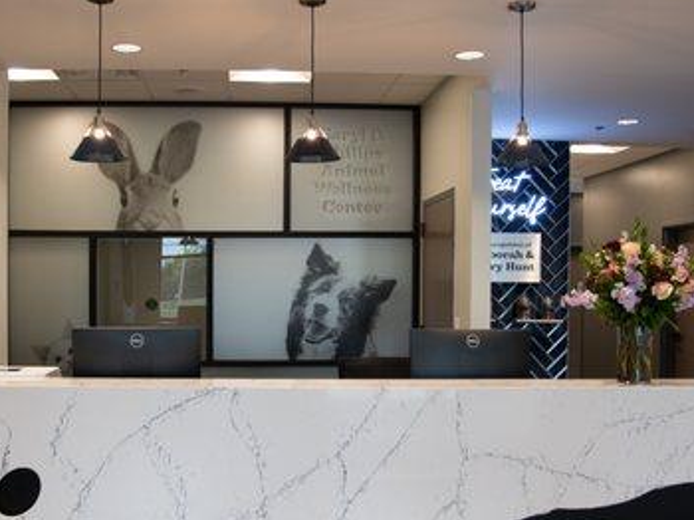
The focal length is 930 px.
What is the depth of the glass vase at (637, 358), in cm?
372.3
